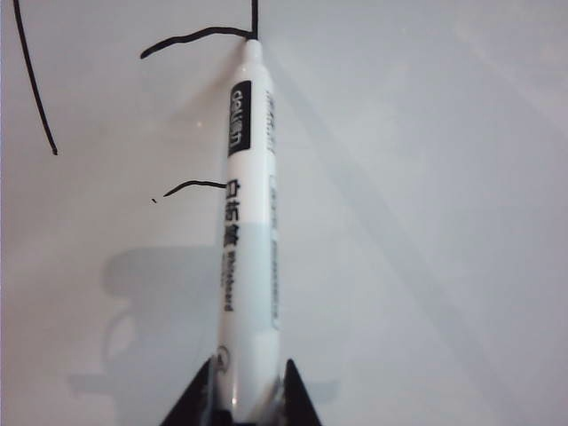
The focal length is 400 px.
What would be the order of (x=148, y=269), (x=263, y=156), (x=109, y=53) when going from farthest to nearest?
(x=148, y=269) > (x=109, y=53) > (x=263, y=156)

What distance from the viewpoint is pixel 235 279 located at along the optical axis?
101 mm

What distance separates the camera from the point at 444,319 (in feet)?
0.734

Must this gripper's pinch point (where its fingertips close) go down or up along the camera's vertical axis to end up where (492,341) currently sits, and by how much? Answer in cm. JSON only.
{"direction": "down", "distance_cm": 3.6}

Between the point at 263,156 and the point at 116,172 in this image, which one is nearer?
the point at 263,156

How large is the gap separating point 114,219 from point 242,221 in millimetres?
128

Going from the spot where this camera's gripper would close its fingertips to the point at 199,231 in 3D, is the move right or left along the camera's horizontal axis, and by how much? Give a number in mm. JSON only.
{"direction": "left", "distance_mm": 37}

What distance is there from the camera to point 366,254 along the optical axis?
204 mm

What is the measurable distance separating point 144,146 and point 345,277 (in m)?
0.119

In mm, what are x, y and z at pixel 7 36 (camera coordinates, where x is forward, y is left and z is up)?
(163, 114, 71)

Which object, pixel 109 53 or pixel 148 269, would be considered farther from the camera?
pixel 148 269

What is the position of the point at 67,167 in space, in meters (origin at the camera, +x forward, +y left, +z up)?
(0.196, 0.107, 0.021)

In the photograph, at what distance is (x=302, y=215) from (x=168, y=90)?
3.20 inches

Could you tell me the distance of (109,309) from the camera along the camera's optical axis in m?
0.247

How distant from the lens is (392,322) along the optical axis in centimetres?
23.0

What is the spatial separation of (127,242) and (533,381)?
0.827 feet

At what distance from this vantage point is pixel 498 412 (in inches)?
10.49

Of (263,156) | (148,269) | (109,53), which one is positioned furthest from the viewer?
(148,269)

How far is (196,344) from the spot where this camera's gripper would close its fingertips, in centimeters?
18.0

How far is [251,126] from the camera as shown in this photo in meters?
0.126

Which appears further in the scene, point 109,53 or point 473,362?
point 473,362

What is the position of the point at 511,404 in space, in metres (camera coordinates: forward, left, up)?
(0.260, -0.143, -0.124)

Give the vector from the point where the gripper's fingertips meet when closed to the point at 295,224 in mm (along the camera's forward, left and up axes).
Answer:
(102, -12, 31)

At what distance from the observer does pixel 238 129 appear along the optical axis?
0.413 feet

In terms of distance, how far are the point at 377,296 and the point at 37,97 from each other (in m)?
0.190

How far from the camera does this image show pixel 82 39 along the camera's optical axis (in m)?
0.161
